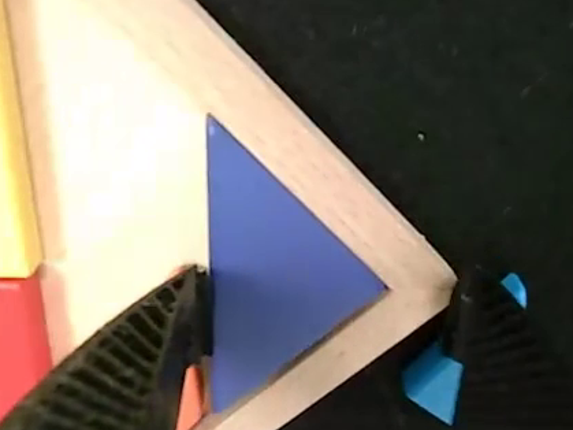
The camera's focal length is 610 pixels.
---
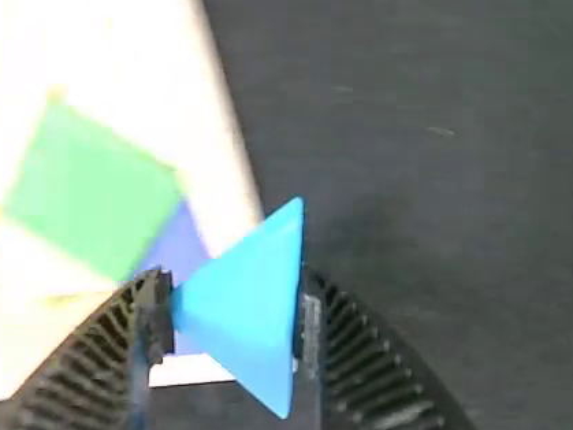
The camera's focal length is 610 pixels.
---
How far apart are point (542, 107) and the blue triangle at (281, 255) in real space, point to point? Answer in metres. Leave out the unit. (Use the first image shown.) 0.058
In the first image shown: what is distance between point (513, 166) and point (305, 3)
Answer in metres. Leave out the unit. 0.052
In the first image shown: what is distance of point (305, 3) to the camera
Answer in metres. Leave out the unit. 0.111
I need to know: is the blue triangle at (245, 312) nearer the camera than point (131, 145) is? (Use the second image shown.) Yep
